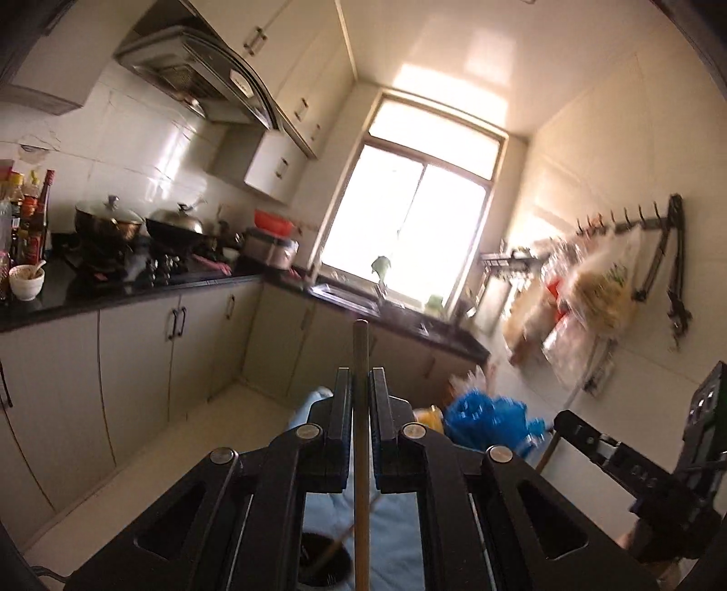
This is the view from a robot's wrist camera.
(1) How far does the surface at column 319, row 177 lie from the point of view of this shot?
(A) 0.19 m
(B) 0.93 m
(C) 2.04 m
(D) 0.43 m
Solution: C
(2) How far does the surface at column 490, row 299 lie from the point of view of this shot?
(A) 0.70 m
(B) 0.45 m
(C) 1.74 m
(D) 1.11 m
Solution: C
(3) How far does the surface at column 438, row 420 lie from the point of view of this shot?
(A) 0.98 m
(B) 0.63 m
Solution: A
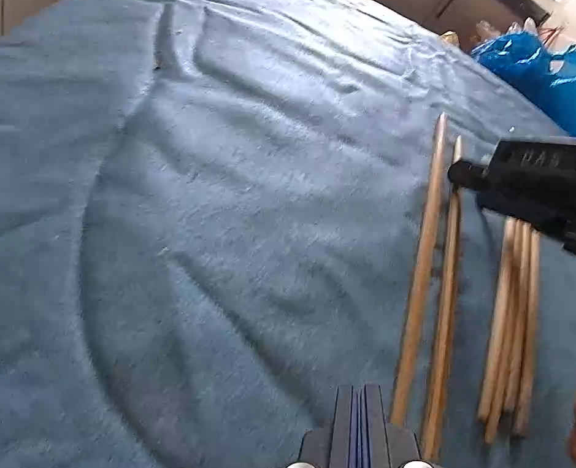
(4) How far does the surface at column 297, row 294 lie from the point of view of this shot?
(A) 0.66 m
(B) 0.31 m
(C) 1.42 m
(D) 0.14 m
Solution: D
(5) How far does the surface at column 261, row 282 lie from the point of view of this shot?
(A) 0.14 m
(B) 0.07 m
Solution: A
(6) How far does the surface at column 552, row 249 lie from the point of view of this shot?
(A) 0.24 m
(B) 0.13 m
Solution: A
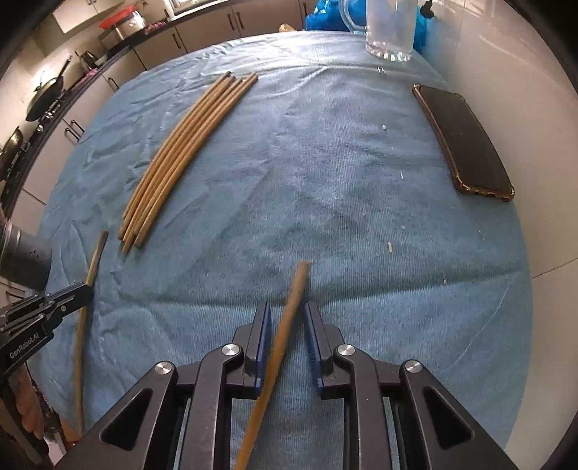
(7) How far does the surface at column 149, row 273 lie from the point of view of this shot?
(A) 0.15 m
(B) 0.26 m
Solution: A
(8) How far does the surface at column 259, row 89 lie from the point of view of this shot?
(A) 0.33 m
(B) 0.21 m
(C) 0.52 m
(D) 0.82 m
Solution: B
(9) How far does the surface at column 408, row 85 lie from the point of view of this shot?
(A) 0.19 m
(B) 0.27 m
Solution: A
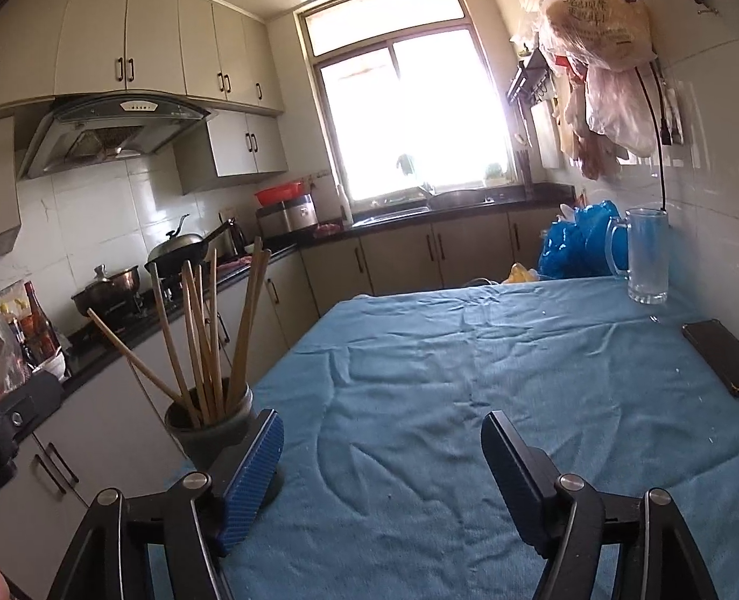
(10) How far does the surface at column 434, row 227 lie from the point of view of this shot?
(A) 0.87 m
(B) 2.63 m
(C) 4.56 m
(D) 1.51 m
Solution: D
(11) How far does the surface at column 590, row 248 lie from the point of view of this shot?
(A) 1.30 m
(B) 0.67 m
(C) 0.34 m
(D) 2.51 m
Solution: B
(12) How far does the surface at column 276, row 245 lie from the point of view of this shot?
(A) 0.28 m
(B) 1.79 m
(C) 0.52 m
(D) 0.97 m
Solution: B
